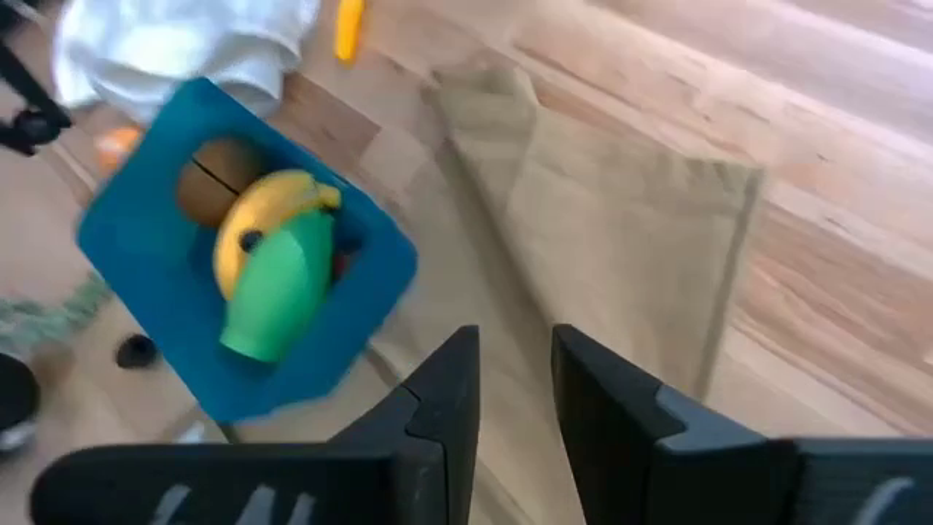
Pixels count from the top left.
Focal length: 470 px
**Is the banana at column 286, row 194 inside a full-height crop that spans from the image's left edge to the gripper?
a: no b: yes**
b

**If you stood in front of the camera, facing it, which way, right or left, would you turn your head to look straight at the banana at column 286, row 194?
a: right b: left**
a

